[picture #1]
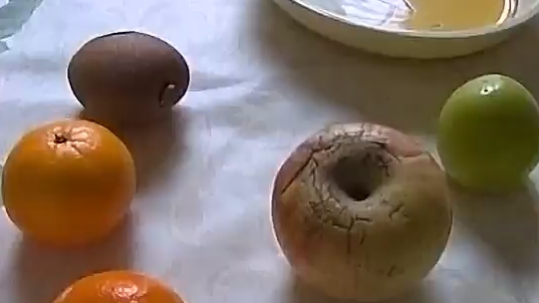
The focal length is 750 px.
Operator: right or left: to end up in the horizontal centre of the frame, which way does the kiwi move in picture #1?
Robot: right
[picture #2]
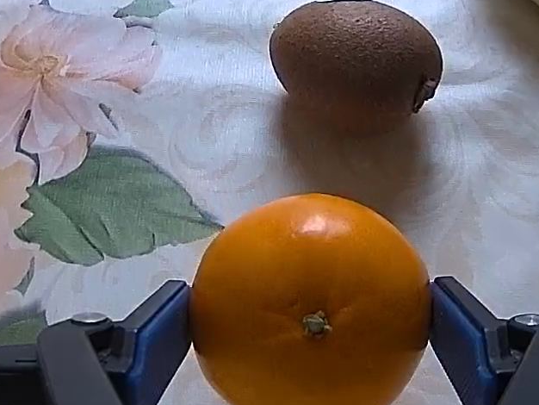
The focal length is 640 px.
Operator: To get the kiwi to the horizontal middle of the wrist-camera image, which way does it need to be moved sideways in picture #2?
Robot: left
